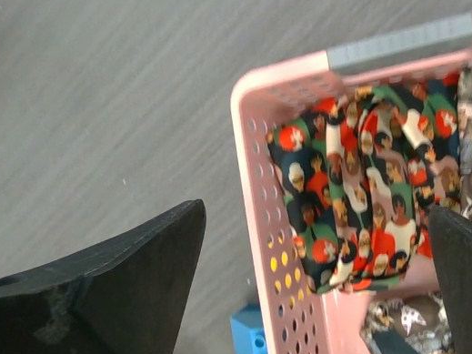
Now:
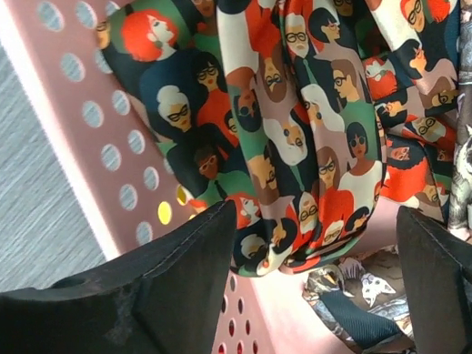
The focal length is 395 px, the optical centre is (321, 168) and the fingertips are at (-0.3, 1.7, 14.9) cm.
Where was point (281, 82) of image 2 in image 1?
[355, 165]
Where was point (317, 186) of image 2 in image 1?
[371, 227]
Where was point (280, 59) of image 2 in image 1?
[356, 155]
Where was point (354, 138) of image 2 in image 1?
[396, 202]
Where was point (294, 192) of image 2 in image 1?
[357, 226]
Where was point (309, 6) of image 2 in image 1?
[375, 129]
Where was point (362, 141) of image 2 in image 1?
[402, 205]
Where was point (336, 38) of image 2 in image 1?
[390, 147]
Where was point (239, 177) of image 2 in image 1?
[325, 228]
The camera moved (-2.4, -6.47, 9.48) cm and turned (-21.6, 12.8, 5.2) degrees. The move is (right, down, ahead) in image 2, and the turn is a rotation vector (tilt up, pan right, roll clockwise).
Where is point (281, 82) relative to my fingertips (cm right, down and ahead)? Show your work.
In image 1: (355, 165)
Lens distortion: small
With the camera's turn undone = (355, 165) rotated by (21.6, -12.8, -5.2) degrees = (257, 8)
Parallax in y = 8 - 82 = -74 px
Pixels from centre = 8 - 168 = -160 px
Depth = (focal length * move down - pixels from centre * move ahead) / parallax = (395 * (-6.47) - (-160) * 9.48) / (-74) = (-2555.65 - (-1516.8)) / (-74) = -1038.85 / (-74) = 14.0 cm
Right of the camera = (x - centre x) * depth / focal length = (281 - 321) * 14.0 / 395 = -1.4 cm
Down from the camera = (y - centre y) * depth / focal length = (82 - 168) * 14.0 / 395 = -3.0 cm
From the fingertips = (right, down, depth) - fingertips = (-1.4, -3.0, 14.0) - (-0.3, 1.7, 14.9) = (-1.1, -4.7, -0.9) cm
Would the fingertips close on that exact spot? no
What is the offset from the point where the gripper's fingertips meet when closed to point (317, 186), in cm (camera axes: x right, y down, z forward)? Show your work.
In image 1: (371, 227)
Lens distortion: small
With the camera's turn undone = (371, 227) rotated by (21.6, -12.8, -5.2) degrees = (280, 75)
Parallax in y = 75 - 186 = -111 px
Pixels from centre = 75 - 168 = -93 px
Depth = (focal length * move down - pixels from centre * move ahead) / parallax = (395 * (-6.47) - (-93) * 9.48) / (-111) = (-2555.65 - (-881.64)) / (-111) = -1674.01 / (-111) = 15.1 cm
Right of the camera = (x - centre x) * depth / focal length = (317 - 321) * 15.1 / 395 = -0.2 cm
Down from the camera = (y - centre y) * depth / focal length = (186 - 168) * 15.1 / 395 = 0.7 cm
From the fingertips = (right, down, depth) - fingertips = (-0.2, 0.7, 15.1) - (-0.3, 1.7, 14.9) = (0.1, -1.0, 0.2) cm
Would the fingertips close on that exact spot? maybe
